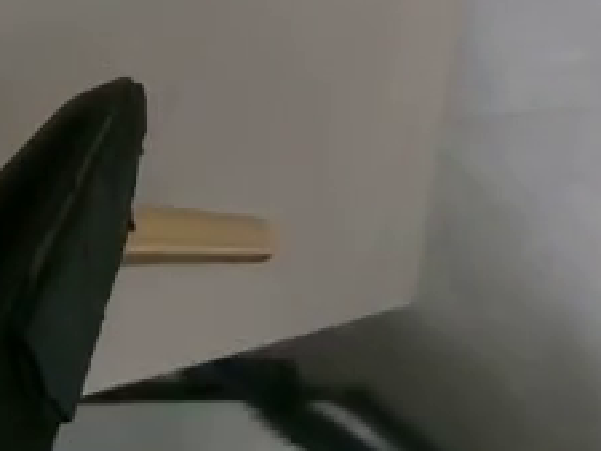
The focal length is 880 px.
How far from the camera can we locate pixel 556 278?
2.520ft

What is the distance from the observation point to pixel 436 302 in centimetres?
80.0

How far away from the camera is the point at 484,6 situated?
31.68 inches

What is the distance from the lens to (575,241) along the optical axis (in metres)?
0.765

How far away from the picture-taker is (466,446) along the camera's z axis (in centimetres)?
78.7

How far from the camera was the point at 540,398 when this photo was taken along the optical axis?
77.0 centimetres

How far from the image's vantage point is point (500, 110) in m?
0.793

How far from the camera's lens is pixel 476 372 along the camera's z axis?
786 millimetres

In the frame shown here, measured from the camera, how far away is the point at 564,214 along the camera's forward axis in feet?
2.523
